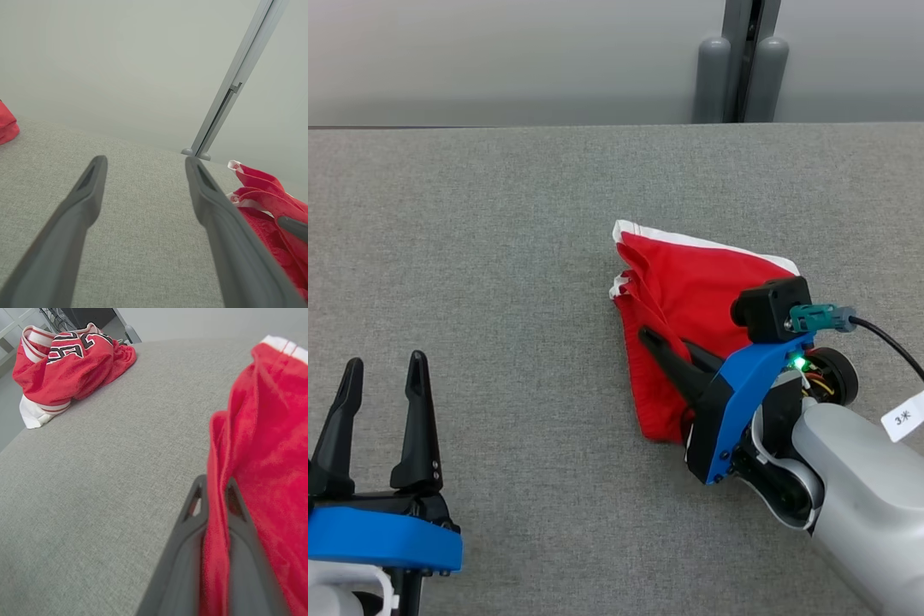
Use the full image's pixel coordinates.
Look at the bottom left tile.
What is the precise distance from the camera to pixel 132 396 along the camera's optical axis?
13.50 inches

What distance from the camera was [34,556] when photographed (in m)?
0.25

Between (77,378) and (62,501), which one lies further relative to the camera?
(77,378)

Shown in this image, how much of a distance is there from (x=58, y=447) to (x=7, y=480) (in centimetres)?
8.5

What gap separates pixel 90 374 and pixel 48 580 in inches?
10.82

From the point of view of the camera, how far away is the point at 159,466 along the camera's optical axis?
226 millimetres

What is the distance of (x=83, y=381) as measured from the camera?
1.281 feet

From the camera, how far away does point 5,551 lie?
0.28 meters

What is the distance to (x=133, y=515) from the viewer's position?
0.21 m

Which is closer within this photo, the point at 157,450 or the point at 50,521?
the point at 157,450

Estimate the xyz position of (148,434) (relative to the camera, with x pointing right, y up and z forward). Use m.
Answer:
(-0.004, 0.028, 0.266)

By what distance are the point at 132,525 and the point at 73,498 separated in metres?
0.09

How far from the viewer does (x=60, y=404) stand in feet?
1.35

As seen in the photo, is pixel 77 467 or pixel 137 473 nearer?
pixel 137 473

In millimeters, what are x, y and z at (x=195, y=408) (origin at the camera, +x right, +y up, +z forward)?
(41, 53, 253)

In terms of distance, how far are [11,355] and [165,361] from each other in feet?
11.48

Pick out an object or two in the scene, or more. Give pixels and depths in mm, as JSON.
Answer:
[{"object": "jersey", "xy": [70, 365], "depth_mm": 387}]

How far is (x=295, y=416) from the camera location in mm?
135
